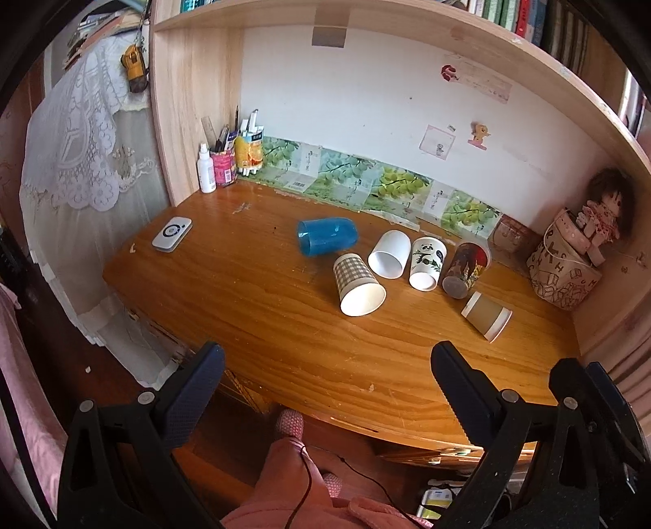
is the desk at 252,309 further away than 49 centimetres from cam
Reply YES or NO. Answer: NO
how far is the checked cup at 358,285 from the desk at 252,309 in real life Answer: Going straight from the desk at 252,309 to the checked cup at 358,285 covers 16.6 centimetres.
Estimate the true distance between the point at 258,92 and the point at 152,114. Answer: The distance of the point at 258,92 from the point at 152,114 is about 29.2 centimetres.
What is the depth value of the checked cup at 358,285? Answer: The distance from the camera to the checked cup at 358,285 is 34.7 centimetres.
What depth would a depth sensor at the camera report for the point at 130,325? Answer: Measured from the camera, the point at 130,325 is 59.4 centimetres away.
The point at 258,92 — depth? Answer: The picture puts the point at 258,92 at a depth of 53.3 centimetres.
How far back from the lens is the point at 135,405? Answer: Along the camera's viewing axis, the point at 135,405 is 5.6 centimetres out.
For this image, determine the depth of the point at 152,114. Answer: In camera coordinates, the point at 152,114 has a depth of 38.4 centimetres.
